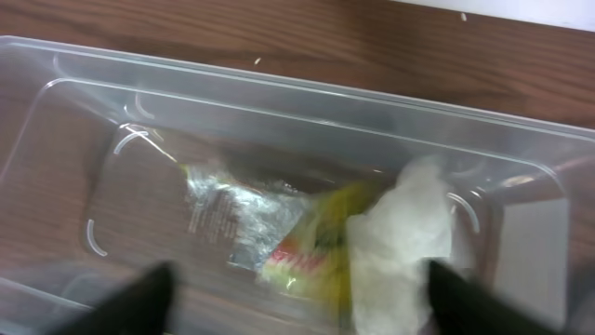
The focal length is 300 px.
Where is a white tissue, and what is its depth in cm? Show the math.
Location: (400, 234)
Endpoints: (348, 251), (450, 244)
Size in pixels = √((450 - 348)² + (251 - 244)²) = 102 px
Physical size ≈ 6.3 cm
Depth = focal length × physical size / size in pixels = 300 × 6.3 / 102 = 18.5 cm
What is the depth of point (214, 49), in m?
0.262
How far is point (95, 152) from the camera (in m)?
0.250
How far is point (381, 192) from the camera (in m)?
0.219
